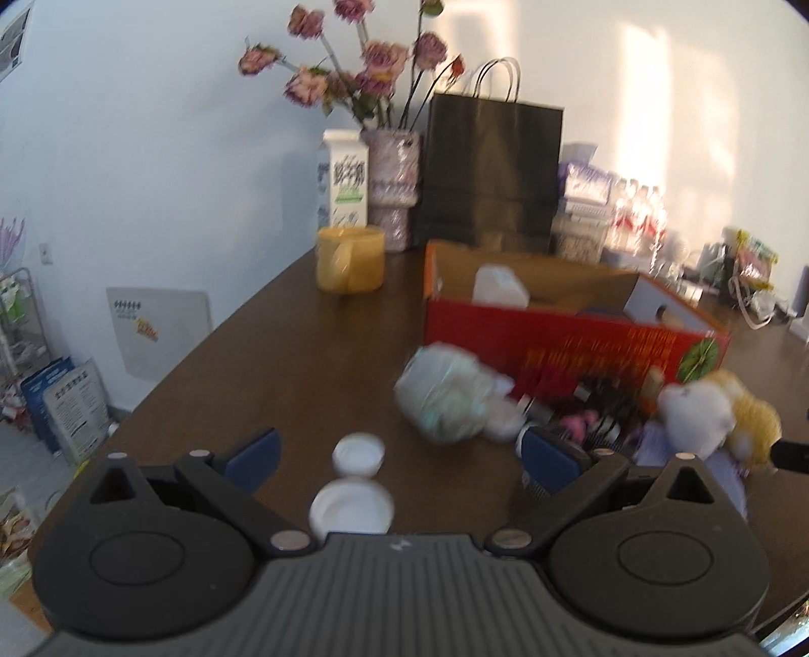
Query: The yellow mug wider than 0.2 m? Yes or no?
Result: no
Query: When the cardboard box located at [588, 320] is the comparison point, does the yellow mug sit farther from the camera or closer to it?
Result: farther
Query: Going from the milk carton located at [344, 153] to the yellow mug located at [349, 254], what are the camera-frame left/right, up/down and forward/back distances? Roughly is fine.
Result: 0.04 m to the right, 0.22 m down, 0.15 m back
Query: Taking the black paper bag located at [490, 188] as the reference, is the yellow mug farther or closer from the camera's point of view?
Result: closer
